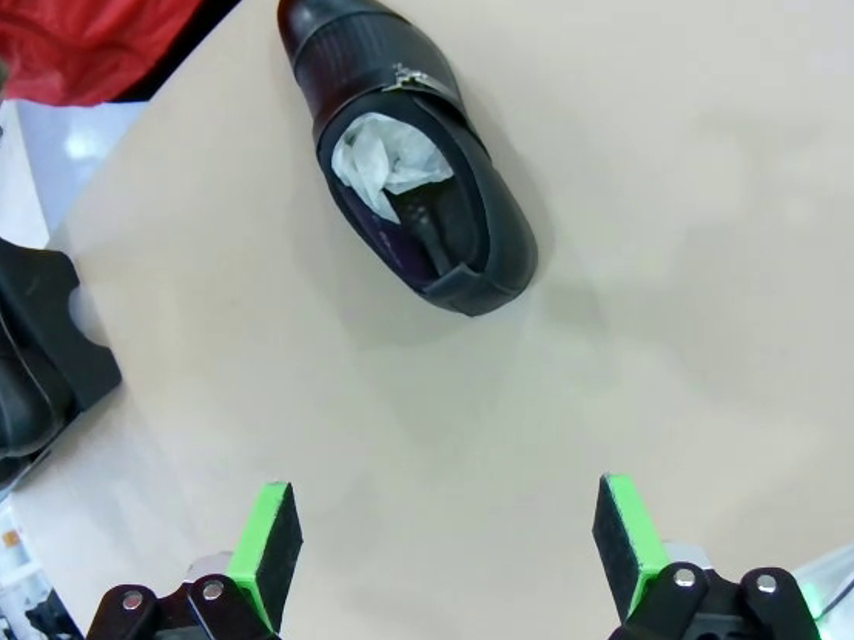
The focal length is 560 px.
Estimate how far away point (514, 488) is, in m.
0.379
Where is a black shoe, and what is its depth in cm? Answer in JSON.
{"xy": [444, 221], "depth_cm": 33.6}
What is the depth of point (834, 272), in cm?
28.1
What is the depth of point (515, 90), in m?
0.334
